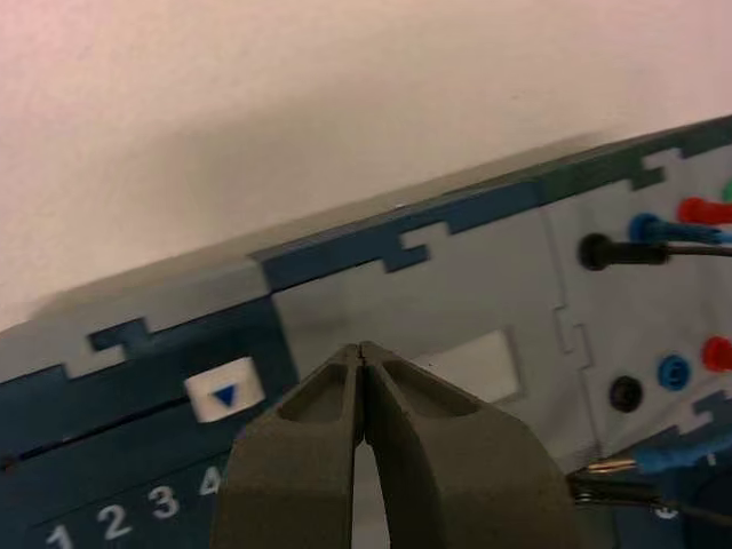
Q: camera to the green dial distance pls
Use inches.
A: I can't answer that: there isn't a green dial in the photo.
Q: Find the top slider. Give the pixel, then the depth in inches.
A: <223, 396>, 5.4 inches
